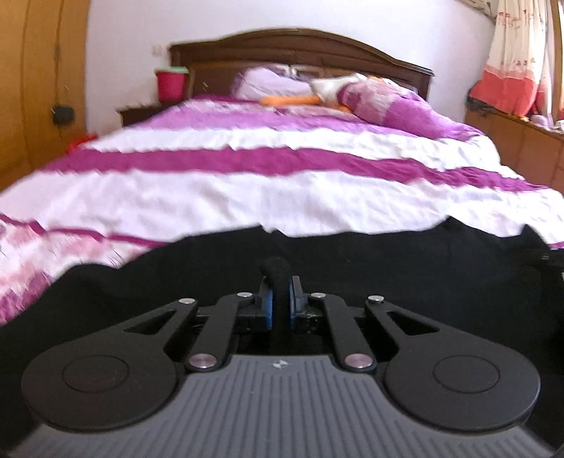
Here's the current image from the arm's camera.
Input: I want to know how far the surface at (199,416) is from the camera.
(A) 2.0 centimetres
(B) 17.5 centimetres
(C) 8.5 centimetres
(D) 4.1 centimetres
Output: (D) 4.1 centimetres
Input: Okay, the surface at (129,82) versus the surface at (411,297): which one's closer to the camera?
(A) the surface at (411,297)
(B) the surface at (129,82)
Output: (A) the surface at (411,297)
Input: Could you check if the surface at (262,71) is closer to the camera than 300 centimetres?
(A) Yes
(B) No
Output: (A) Yes
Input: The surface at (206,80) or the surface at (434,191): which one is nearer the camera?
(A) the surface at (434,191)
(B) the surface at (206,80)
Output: (A) the surface at (434,191)
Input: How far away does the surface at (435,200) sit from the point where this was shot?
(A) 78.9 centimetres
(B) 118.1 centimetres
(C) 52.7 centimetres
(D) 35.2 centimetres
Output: (D) 35.2 centimetres
